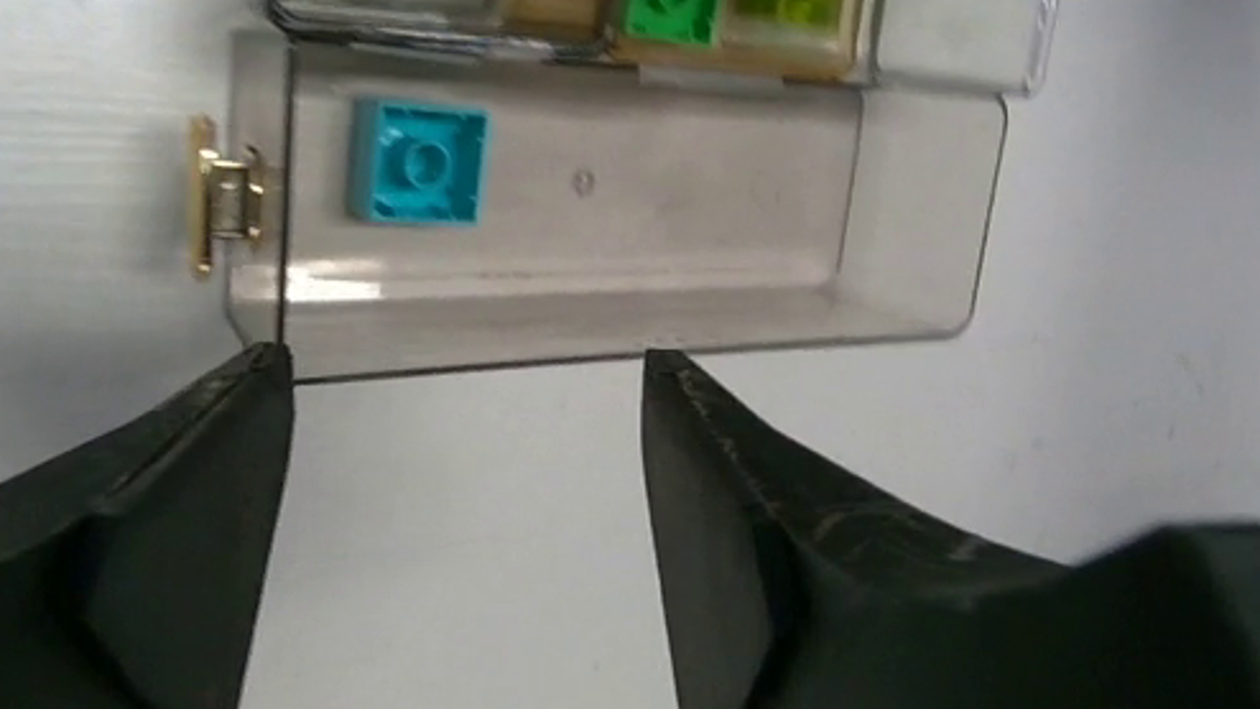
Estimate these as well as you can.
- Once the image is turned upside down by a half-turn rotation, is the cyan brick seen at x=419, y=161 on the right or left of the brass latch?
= left
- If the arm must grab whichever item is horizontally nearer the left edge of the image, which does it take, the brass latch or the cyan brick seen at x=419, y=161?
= the brass latch
